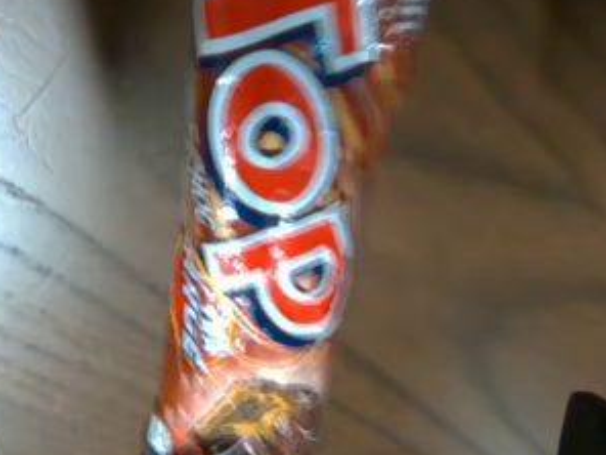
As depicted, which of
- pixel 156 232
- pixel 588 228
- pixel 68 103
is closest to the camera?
pixel 68 103

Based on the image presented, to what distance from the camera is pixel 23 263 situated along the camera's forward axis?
15.3 cm

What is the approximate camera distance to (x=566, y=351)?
0.674 feet

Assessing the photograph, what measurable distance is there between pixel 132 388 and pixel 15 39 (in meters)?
0.097

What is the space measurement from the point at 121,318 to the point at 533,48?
0.384 ft

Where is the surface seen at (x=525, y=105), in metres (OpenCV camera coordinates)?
(0.051, -0.028, 0.158)

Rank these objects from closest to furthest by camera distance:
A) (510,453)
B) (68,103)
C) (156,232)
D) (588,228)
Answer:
1. (68,103)
2. (156,232)
3. (588,228)
4. (510,453)

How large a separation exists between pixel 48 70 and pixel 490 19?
94 mm

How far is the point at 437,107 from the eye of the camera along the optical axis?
153 mm

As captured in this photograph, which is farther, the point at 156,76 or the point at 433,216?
the point at 433,216

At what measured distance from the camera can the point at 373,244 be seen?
170 millimetres

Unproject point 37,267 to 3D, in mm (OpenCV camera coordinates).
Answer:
(-63, 9, 154)

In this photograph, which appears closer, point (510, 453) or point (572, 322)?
point (572, 322)

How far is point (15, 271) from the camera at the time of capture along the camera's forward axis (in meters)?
0.153

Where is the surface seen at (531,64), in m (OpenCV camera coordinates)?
(0.051, -0.037, 0.153)

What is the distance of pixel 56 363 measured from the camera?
170 millimetres

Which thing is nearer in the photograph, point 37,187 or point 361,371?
point 37,187

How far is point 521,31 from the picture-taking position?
148mm

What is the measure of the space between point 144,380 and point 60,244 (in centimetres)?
4.8

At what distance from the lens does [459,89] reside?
0.152m

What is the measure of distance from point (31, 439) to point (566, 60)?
6.67 inches

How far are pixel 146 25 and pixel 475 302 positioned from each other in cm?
11.5

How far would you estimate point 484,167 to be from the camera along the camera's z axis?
0.539 feet
